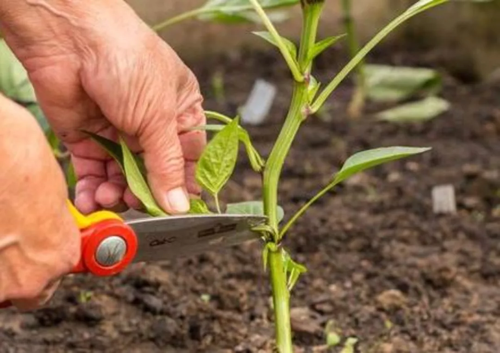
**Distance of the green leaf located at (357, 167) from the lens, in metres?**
0.929 metres

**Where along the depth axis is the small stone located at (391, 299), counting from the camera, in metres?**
1.171 metres

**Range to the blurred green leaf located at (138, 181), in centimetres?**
95.4 centimetres

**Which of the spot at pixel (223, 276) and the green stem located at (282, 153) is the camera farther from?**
the spot at pixel (223, 276)

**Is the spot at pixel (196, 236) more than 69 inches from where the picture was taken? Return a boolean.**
false

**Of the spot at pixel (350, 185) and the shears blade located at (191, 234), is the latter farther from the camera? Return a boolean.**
false

